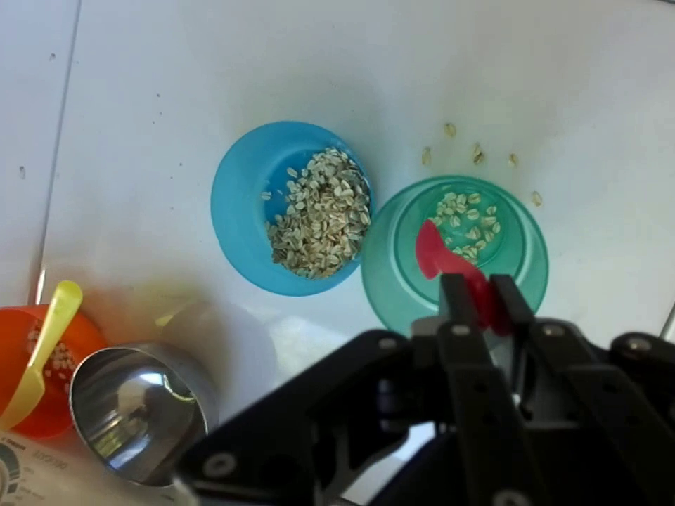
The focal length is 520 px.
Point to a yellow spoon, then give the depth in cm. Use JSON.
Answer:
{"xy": [43, 351], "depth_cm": 43.6}

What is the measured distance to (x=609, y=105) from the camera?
0.33 m

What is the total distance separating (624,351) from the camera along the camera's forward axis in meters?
0.11

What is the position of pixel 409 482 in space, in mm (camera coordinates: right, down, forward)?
(12, 37, 83)

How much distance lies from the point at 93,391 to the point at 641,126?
0.45 m

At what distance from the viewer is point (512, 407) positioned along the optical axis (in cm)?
9.0

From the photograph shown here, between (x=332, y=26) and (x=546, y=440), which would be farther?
(x=332, y=26)

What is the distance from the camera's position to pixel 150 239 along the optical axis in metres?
0.45

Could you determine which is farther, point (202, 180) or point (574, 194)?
point (202, 180)

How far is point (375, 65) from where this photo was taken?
368 mm

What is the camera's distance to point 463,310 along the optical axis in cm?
13.9

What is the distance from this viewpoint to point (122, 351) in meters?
0.42

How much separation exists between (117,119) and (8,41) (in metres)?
0.12

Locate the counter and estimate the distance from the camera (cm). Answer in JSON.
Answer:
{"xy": [616, 105], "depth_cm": 32.8}

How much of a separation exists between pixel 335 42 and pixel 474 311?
0.957 feet

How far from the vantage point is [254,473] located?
84 millimetres

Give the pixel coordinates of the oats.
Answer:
[472,213]

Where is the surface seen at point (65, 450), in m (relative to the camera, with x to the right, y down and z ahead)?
(-0.229, 0.168, 0.458)

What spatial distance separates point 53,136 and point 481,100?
1.186 ft
